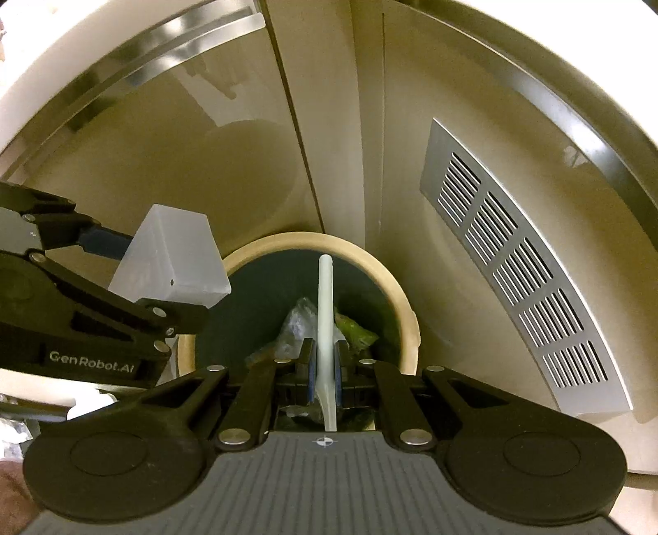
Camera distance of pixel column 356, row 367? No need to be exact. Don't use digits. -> one hundred one millimetres
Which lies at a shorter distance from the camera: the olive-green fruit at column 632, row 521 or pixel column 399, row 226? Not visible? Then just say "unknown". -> unknown
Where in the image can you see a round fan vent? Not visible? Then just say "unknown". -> unknown
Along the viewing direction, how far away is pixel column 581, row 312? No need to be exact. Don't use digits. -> one hundred forty-one millimetres
